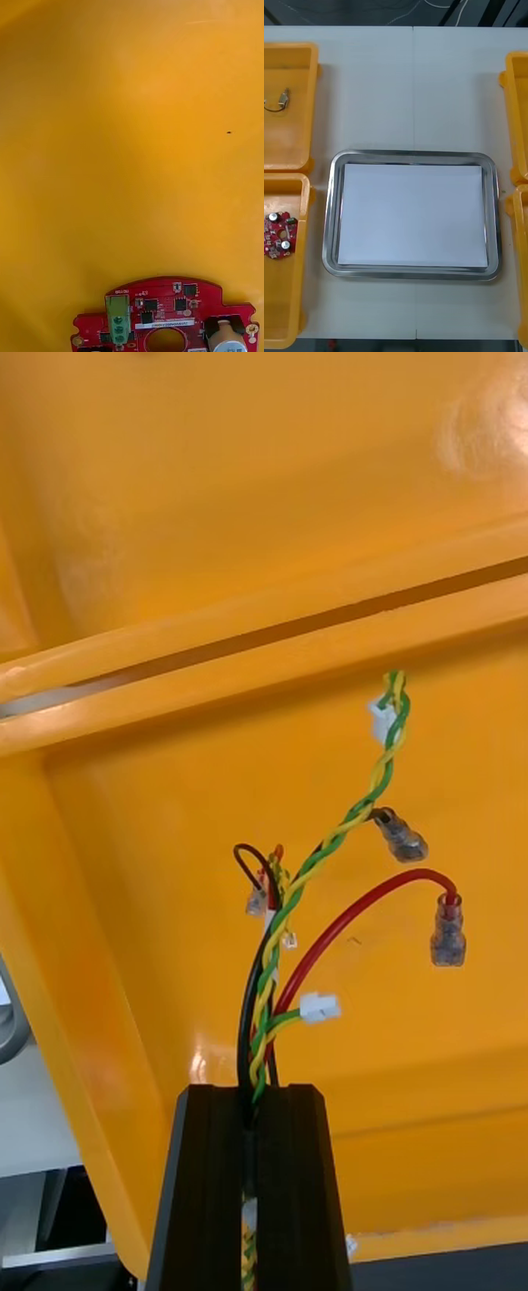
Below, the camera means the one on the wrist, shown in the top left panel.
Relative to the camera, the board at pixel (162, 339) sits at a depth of 16.8 centimetres.
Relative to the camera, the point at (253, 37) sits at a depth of 11.7 centimetres.
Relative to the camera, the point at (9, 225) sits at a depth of 14.4 centimetres.
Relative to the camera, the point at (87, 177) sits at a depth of 13.6 centimetres.
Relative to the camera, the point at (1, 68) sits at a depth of 11.9 centimetres.
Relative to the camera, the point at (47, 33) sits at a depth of 11.5 centimetres.
